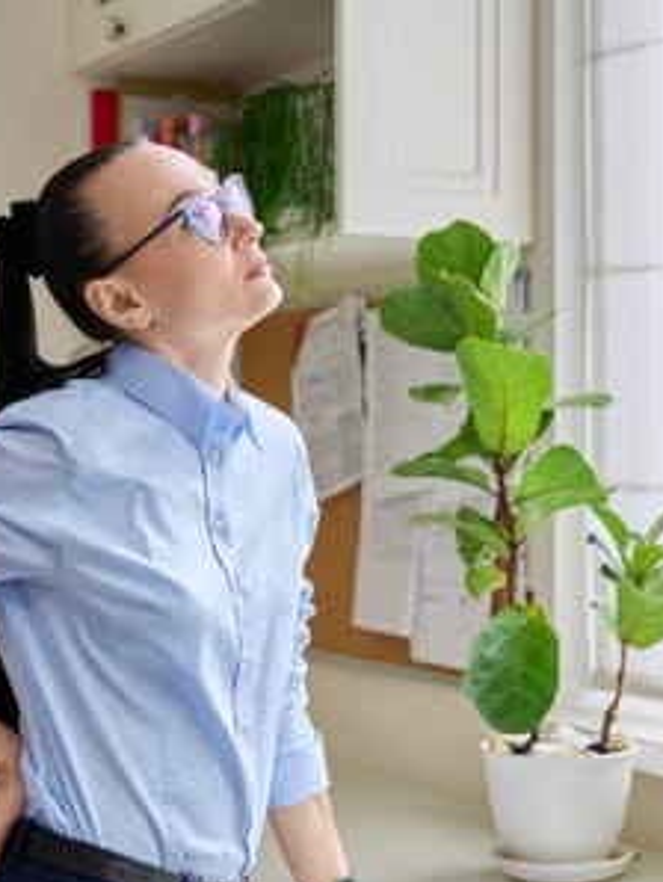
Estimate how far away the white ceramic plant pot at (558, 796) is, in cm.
182.9
